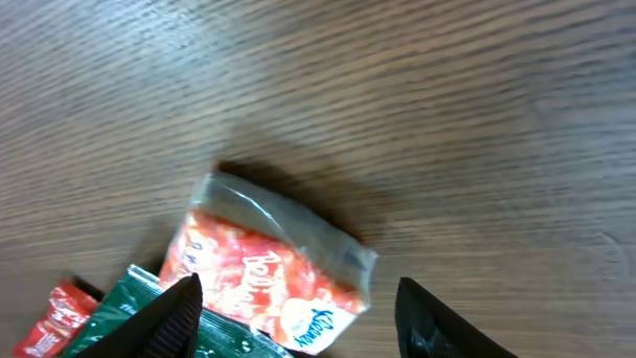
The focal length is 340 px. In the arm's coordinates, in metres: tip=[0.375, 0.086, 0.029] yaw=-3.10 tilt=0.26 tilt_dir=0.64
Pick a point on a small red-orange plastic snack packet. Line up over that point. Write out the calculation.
Small red-orange plastic snack packet: at (275, 269)
Going straight down, the gripper lands at: (315, 228)
Gap right in the image ≈ -0.011 m
Gap up in the image ≈ -0.010 m
Image right, in the arm's axes = (cos(yaw), sin(yaw)) = (cos(-3.10), sin(-3.10)) = (-0.999, -0.042)
Image up, in the arm's axes = (-sin(yaw), cos(yaw)) = (0.042, -0.999)
Move = gap right * image right + gap up * image up = -0.011 * (-0.999, -0.042) + (-0.010) * (0.042, -0.999) = (0.011, 0.010) m
Target = tip + move = (0.375, 0.086) + (0.011, 0.010) = (0.386, 0.096) m
Distance to move = sqrt(0.011^2 + 0.010^2) = 0.015 m
Lined up before moving (within 0.02 m)? 0.015 < 0.02, so yes
